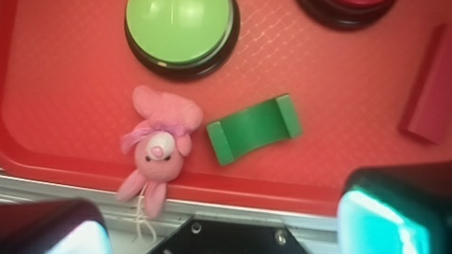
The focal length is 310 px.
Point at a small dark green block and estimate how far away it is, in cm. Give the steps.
Pixel: (254, 127)
Endpoints: (212, 146), (296, 112)
Size in the image = sqrt((296 - 212)**2 + (146 - 112)**2) = 91 px
Physical size ~ 6.0 cm
Distance from the camera = focal length * physical size / size in the image = 310 * 6.0 / 91 = 20.4 cm
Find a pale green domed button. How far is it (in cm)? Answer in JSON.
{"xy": [179, 19], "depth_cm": 20.3}
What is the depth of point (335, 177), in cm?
22.9
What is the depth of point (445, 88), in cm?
22.2
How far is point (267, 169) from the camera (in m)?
0.230
